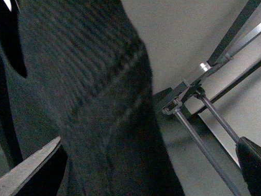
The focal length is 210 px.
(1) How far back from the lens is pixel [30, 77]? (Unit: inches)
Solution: ~2.9 in
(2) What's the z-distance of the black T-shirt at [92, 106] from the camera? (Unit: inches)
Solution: ~2.4 in
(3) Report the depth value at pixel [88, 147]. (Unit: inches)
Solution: ~2.5 in
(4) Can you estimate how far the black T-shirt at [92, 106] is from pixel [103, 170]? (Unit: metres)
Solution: ~0.021 m
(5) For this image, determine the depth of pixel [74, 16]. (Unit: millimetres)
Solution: ~63 mm
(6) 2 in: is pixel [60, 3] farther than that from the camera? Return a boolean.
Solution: true
